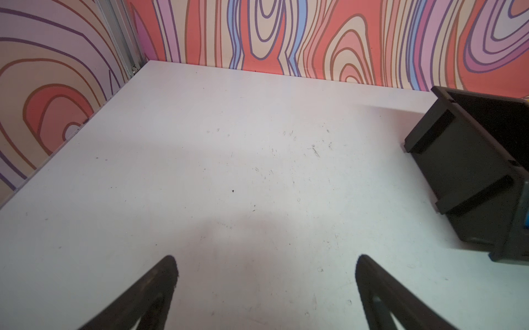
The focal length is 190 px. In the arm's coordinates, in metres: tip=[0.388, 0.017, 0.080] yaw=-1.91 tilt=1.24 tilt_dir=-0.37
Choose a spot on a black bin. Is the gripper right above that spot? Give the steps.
Black bin: pixel (458, 160)
Going straight down, the gripper lands at: (254, 298)
Error right in the image ≈ 0.212 m
Error up in the image ≈ 0.110 m
Image right, in the arm's axes = (cos(yaw), sin(yaw)) = (cos(-1.91), sin(-1.91)) = (-0.333, -0.943)
Image up, in the arm's axes = (-sin(yaw), cos(yaw)) = (0.943, -0.333)
Move = error right × image right + error up × image up = 0.212 × (-0.333, -0.943) + 0.110 × (0.943, -0.333) = (0.033, -0.237) m
Goal = tip + move = (0.388, 0.017) + (0.033, -0.237) = (0.421, -0.220) m
Length of the move = √(0.033² + (-0.237)²) = 0.239 m
Lined up (within 0.02 m)? 0.239 ≥ 0.02, so no
